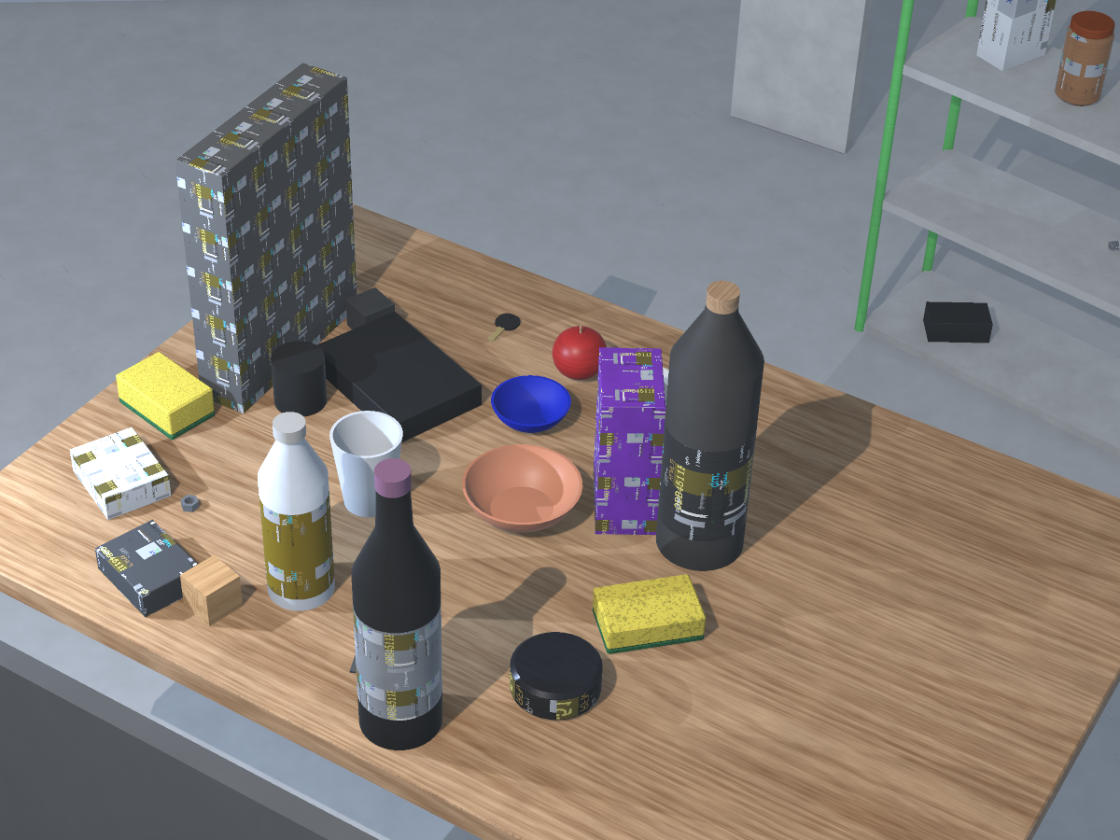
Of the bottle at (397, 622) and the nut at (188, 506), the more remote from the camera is the nut.
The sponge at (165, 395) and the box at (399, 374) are twenty-five centimetres apart.
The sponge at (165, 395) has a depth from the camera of two hundred eighteen centimetres.
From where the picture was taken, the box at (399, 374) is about two hundred twenty-three centimetres away.
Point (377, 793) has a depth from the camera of two hundred eighty-seven centimetres.
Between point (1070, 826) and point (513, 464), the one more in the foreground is point (513, 464).
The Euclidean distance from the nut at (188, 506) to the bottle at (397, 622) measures forty-two centimetres.
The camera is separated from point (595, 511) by two hundred ten centimetres.
